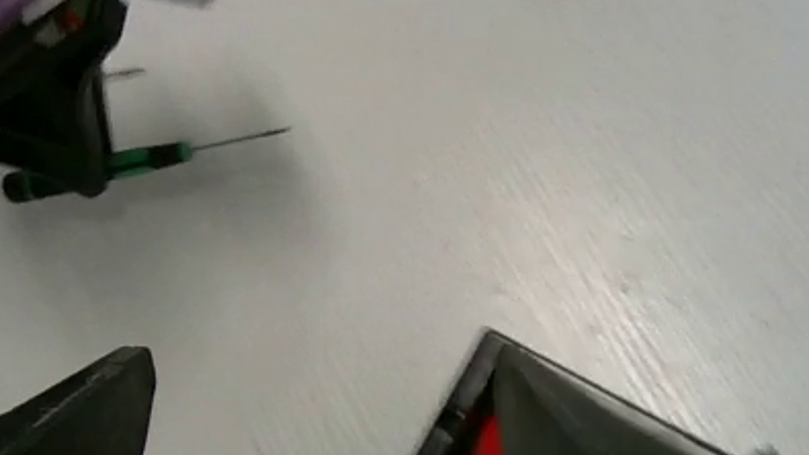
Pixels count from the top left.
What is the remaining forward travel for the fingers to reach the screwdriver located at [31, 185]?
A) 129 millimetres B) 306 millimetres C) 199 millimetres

C

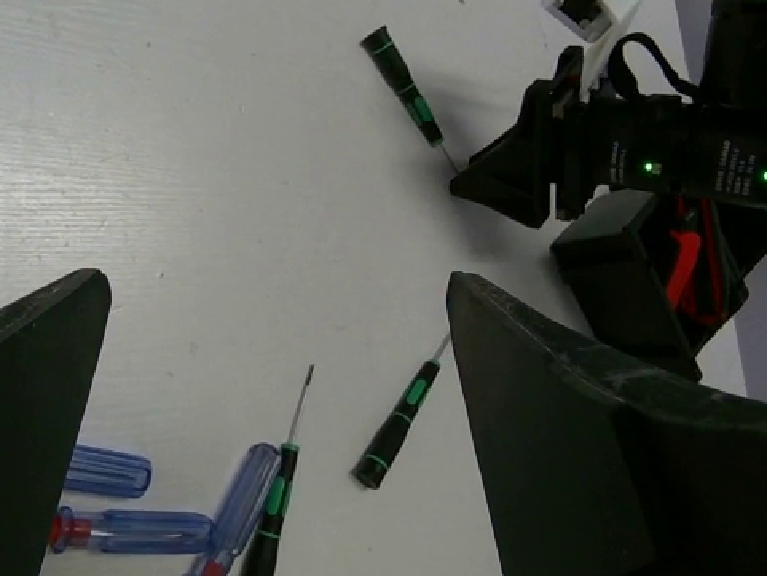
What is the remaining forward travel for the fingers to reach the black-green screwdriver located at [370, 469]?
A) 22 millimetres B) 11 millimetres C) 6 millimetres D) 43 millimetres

D

